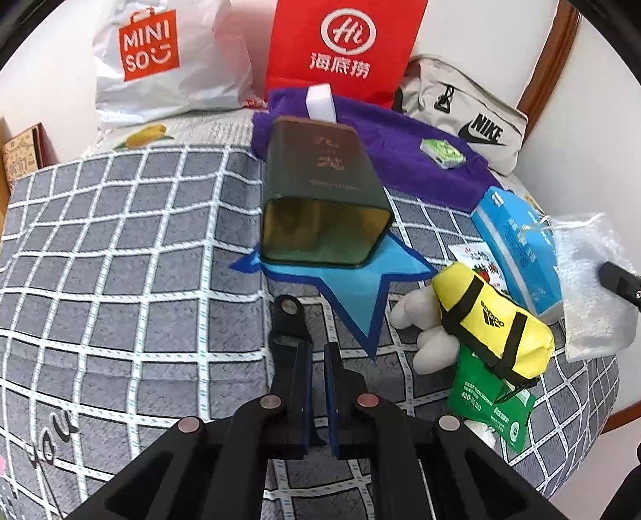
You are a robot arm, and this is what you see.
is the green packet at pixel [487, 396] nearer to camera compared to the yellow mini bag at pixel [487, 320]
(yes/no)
yes
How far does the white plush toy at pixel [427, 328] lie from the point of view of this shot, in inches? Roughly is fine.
6 inches
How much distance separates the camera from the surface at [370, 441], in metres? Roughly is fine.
0.06 metres
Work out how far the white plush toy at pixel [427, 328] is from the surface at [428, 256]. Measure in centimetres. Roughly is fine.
9 centimetres
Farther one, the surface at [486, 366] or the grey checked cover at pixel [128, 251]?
the grey checked cover at pixel [128, 251]
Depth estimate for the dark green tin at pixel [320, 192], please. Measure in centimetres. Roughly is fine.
15 centimetres
